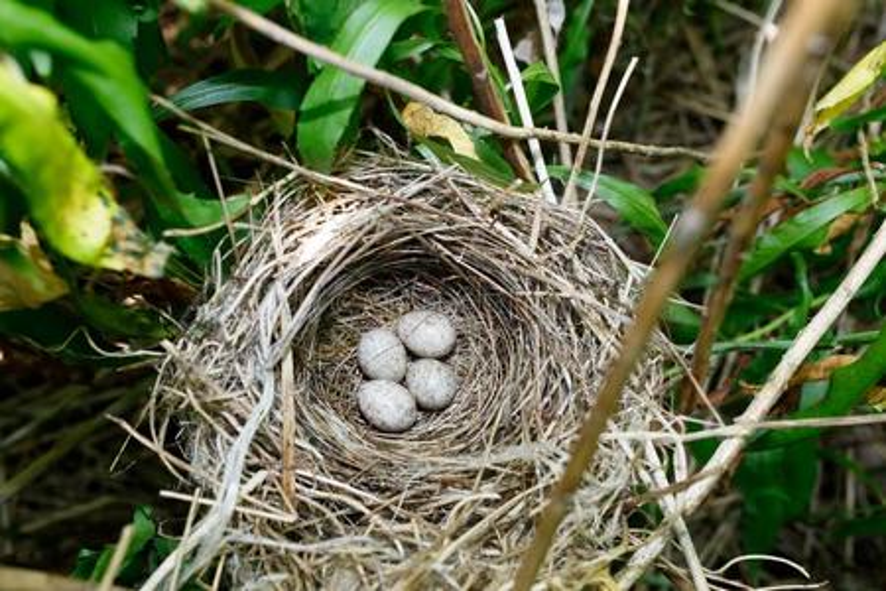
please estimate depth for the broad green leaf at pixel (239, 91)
0.619 m from the camera.
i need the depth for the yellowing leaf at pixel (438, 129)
About 0.619 m from the camera.
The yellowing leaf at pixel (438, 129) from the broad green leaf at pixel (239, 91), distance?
Somewhere around 0.070 m.
